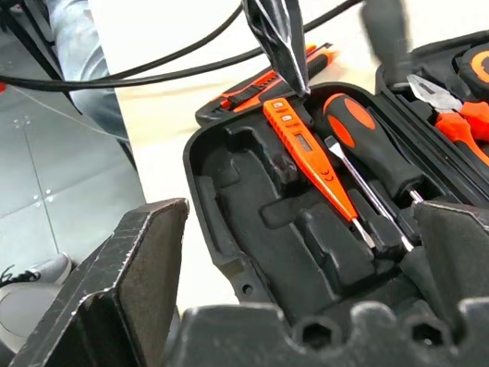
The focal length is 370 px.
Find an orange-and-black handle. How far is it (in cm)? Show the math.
Location: (370, 146)
Opposite edges: (356, 155), (384, 131)
Span in pixels = √((384 − 356)² + (155 − 131)²) = 37 px
Physical span ≈ 2.3 cm
Distance from the camera = focal length × physical span / span in pixels = 370 × 2.3 / 37 = 23.0 cm
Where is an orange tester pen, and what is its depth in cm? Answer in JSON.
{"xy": [303, 146], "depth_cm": 23.1}
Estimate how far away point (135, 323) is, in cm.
6.2
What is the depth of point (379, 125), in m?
0.24
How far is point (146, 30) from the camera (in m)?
0.39
